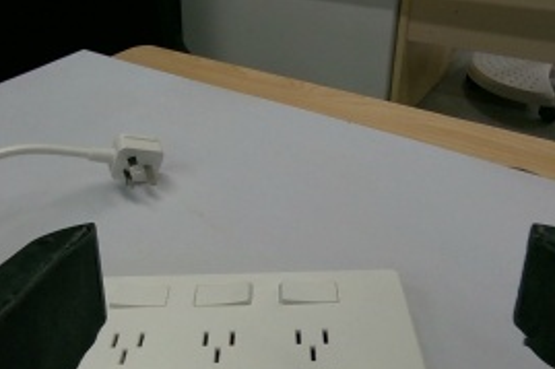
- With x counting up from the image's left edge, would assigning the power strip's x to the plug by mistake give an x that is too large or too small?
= too large
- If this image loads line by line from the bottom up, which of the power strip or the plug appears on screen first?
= the power strip
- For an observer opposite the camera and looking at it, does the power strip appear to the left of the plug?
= yes
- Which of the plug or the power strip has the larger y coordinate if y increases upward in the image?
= the plug
